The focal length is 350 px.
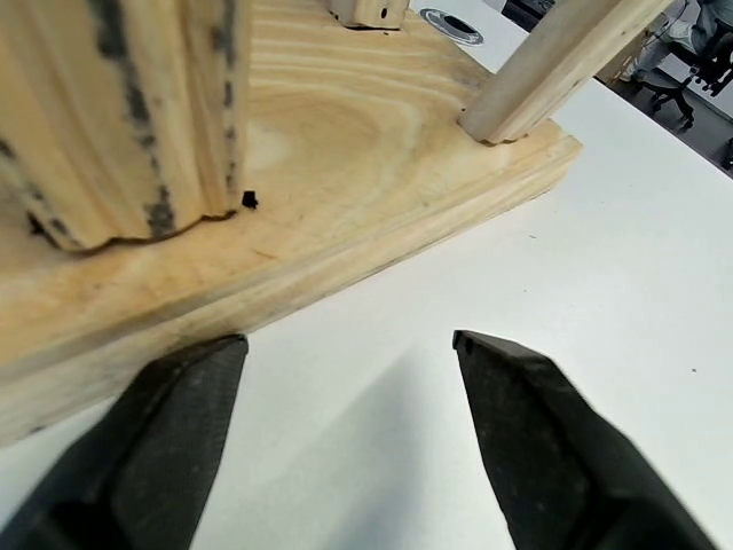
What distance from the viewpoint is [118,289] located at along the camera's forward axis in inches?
2.97

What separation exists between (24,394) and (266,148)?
0.089 metres

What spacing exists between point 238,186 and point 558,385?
0.082 m

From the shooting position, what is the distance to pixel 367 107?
146 millimetres

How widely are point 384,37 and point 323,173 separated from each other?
0.137m

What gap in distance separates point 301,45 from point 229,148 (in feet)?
0.400

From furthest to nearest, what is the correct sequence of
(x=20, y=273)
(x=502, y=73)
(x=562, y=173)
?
(x=562, y=173) > (x=502, y=73) > (x=20, y=273)

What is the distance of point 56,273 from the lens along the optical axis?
0.075 m

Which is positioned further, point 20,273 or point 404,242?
point 404,242

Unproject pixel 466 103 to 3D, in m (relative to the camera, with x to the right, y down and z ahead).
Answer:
(0.052, -0.100, 0.177)

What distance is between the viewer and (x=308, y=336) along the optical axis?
0.113 m

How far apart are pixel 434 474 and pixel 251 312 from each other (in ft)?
0.232

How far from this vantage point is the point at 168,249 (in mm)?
84

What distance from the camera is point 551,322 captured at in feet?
0.480

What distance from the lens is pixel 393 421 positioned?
107 millimetres

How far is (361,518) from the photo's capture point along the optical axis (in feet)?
0.300

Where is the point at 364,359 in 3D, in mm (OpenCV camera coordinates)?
(0, 19, 114)

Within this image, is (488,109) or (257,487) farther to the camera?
(488,109)

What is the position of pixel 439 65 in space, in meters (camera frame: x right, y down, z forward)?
(0.042, -0.130, 0.193)

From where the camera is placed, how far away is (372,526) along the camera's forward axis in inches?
3.59

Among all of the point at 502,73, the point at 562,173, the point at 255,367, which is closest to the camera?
the point at 255,367

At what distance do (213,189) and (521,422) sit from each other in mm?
84

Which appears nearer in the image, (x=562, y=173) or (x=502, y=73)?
(x=502, y=73)
